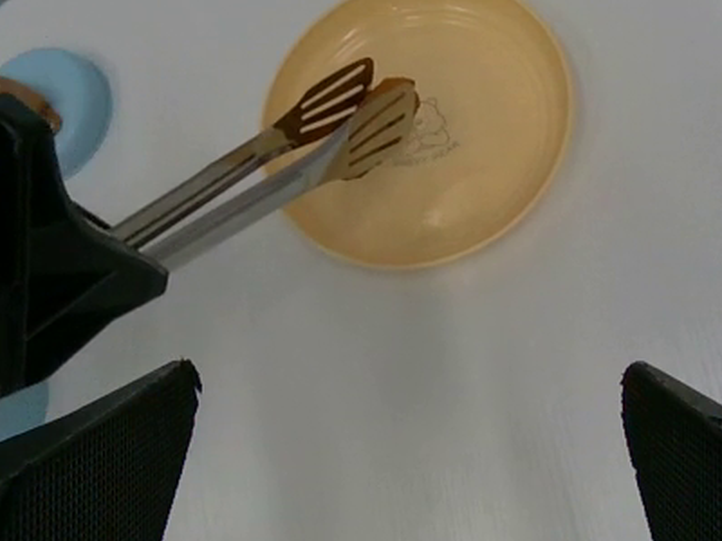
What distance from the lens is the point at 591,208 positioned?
0.408m

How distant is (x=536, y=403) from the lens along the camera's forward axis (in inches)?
15.35

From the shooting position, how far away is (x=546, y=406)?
38.8 cm

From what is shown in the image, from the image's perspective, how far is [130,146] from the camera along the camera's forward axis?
0.527 meters

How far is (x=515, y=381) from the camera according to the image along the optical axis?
0.397 meters

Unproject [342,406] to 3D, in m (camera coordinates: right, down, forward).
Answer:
(-0.011, 0.081, 0.426)

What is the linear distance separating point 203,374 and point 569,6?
1.096 ft

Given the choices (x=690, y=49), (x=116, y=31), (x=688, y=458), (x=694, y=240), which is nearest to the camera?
(x=688, y=458)

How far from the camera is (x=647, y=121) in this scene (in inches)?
16.16

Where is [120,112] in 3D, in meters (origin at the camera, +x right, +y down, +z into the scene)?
(-0.177, -0.117, 0.538)

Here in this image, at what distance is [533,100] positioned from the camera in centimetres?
43.1

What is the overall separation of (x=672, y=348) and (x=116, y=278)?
0.928 ft

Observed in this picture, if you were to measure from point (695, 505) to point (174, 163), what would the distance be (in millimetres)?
459

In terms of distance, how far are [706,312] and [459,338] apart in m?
0.139

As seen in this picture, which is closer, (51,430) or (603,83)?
(51,430)

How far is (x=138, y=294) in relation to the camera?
293mm

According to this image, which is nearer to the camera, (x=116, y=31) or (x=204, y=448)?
(x=204, y=448)

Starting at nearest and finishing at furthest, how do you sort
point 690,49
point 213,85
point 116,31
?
point 690,49 → point 213,85 → point 116,31

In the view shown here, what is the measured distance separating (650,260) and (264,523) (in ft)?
0.893

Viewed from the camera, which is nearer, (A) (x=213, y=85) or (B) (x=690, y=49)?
(B) (x=690, y=49)

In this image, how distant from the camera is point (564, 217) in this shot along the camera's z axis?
0.412 metres

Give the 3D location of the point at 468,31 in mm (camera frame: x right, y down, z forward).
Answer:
(70, -156, 457)

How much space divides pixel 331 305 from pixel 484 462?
0.438 feet
